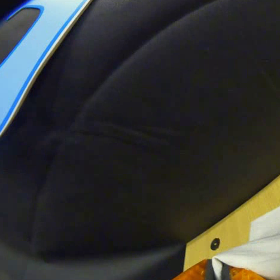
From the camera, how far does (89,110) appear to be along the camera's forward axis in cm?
18.5

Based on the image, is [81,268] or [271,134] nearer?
[271,134]

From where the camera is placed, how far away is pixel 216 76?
159 millimetres

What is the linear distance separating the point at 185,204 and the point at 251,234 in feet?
0.339

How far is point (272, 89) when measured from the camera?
6.14 inches

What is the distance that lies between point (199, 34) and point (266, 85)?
9.0cm

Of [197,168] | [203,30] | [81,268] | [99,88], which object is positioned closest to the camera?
[203,30]

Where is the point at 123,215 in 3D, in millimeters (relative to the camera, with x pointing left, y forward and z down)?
(30, 258, 119)

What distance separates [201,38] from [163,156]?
0.468 feet

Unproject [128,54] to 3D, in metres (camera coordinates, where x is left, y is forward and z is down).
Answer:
(0.018, 0.156, -0.085)

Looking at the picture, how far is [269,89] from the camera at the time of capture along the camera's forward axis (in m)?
0.157

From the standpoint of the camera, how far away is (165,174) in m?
0.221

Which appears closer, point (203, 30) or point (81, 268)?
point (203, 30)

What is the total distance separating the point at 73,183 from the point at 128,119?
117 mm

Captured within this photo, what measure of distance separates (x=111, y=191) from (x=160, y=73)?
165 mm

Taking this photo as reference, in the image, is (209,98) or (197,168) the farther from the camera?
(197,168)

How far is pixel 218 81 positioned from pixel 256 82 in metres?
0.039

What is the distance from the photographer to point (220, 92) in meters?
0.167

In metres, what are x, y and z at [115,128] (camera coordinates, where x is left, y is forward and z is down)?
(0.025, 0.194, -0.013)

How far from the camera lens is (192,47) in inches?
5.83

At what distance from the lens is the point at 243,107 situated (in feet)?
0.564

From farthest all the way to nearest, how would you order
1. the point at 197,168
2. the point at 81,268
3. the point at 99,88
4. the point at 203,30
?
the point at 81,268 > the point at 197,168 > the point at 99,88 > the point at 203,30

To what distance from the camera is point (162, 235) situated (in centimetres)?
28.4
